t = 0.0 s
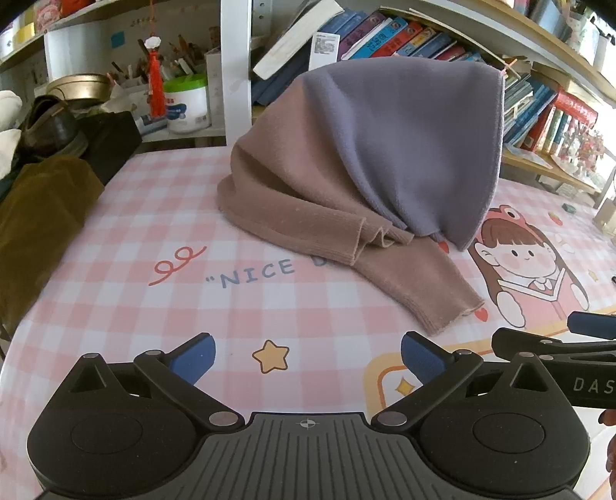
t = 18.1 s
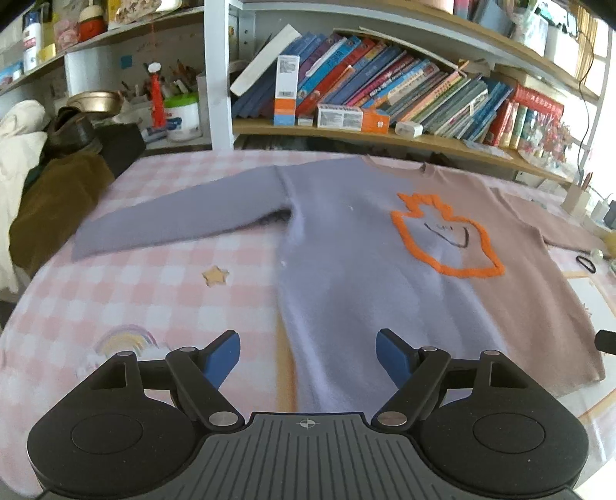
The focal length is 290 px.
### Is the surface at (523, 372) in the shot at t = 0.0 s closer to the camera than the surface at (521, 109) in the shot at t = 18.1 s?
Yes

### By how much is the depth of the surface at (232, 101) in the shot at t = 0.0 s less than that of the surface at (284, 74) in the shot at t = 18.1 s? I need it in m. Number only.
0.081

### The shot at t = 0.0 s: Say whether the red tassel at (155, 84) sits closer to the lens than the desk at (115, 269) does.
No

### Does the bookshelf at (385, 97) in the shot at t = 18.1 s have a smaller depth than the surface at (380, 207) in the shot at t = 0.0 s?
No

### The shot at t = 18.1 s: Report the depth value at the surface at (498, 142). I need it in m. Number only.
0.563

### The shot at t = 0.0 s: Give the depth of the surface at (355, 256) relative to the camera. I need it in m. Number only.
0.252

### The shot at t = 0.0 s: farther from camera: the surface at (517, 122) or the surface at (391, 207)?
surface at (517, 122)

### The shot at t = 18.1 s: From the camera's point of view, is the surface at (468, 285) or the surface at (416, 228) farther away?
surface at (416, 228)

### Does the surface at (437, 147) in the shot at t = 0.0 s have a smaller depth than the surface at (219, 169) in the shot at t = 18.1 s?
Yes

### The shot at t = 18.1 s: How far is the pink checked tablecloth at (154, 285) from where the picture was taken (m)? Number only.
0.255

